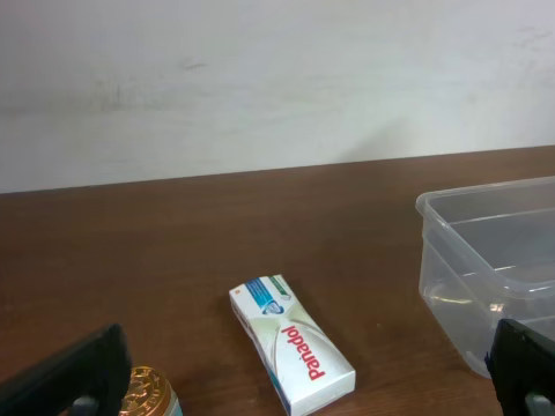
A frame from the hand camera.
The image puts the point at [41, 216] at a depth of 53.2 centimeters.
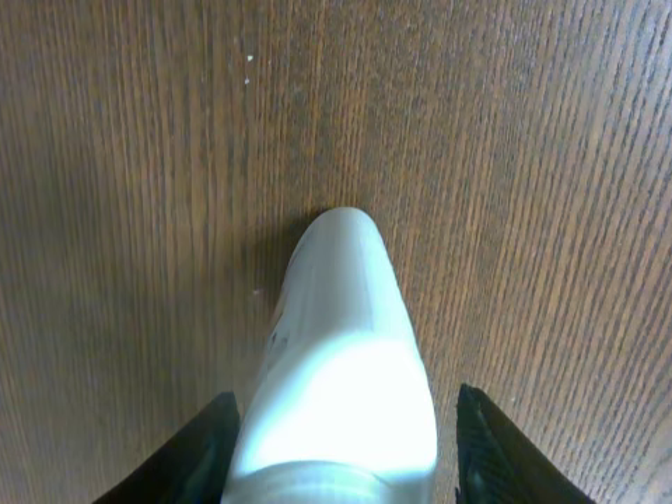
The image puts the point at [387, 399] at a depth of 7.2 centimeters.
